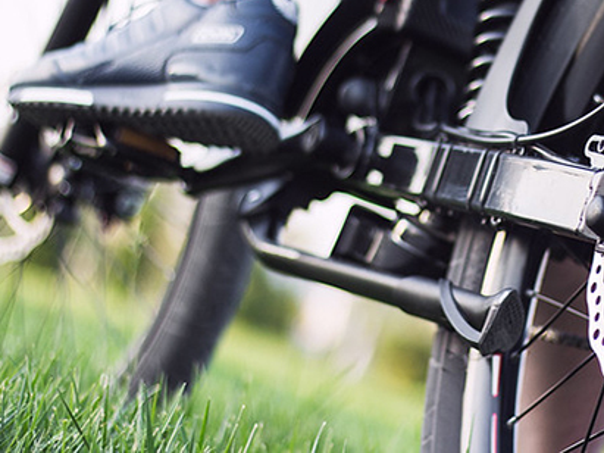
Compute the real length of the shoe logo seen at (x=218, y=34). It comes to about 5 cm.
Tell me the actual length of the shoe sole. It's about 25 cm long.
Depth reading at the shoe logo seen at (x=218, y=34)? It's 138 cm away.
